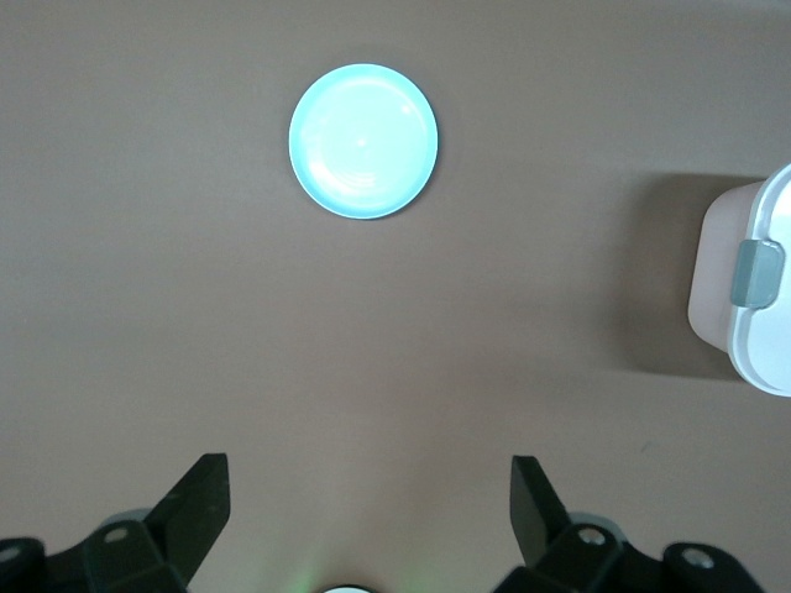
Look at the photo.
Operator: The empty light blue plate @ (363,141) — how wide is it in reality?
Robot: 18.7 cm
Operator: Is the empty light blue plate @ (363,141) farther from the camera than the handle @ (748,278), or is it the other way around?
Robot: The empty light blue plate
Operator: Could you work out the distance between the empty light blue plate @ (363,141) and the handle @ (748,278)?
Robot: 44.2 cm
